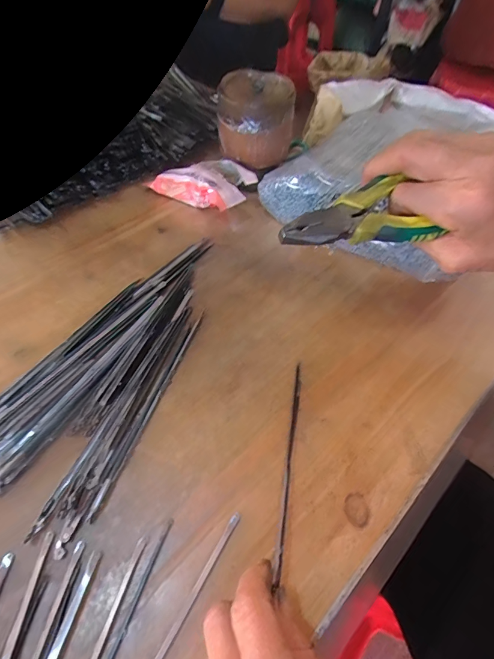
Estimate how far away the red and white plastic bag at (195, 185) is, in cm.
42.9
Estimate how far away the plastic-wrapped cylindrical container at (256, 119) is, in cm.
41.5
